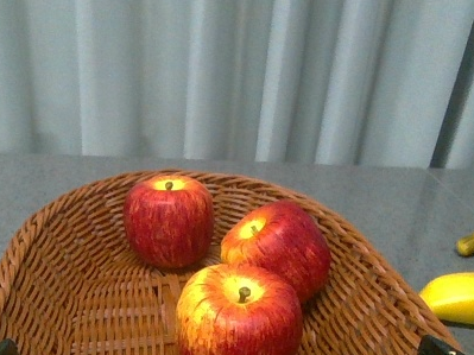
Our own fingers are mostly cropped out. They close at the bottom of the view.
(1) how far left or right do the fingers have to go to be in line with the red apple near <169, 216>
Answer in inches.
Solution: 0.3 left
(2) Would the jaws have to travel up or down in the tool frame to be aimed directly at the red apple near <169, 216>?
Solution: down
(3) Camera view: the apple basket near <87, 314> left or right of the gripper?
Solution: left
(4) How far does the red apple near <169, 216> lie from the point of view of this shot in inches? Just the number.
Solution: 13.4
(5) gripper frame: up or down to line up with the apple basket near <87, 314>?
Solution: down
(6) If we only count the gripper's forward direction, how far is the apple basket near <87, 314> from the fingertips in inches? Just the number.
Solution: 7.4
